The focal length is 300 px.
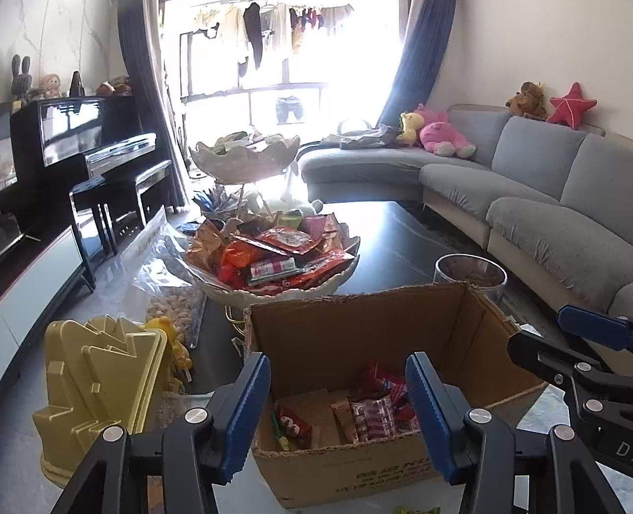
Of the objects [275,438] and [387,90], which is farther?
[387,90]

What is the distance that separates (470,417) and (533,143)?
202.0 centimetres

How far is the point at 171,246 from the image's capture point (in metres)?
0.502

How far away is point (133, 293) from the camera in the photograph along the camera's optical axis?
0.368m

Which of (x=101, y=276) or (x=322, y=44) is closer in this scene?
(x=101, y=276)

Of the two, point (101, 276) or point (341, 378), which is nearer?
point (341, 378)

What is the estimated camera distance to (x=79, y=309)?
119.3 cm

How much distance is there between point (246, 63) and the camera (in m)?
2.801

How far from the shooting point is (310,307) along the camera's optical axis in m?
0.274

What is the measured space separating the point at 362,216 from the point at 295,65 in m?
3.453

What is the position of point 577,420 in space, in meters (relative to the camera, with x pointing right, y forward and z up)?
(0.088, 0.061, -0.053)

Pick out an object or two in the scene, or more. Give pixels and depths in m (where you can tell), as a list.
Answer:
- gold ridged container (97, 389): 0.186 m
- white scalloped bowl (263, 294)
- open cardboard box (390, 321): 0.298 m

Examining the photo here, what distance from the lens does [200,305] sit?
515 mm

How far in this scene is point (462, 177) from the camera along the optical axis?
140.2 cm

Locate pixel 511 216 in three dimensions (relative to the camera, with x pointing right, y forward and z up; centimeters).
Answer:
(76.8, 100.7, 17.8)

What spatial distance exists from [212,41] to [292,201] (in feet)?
11.234

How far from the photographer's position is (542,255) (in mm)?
840

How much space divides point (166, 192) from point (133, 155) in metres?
0.597
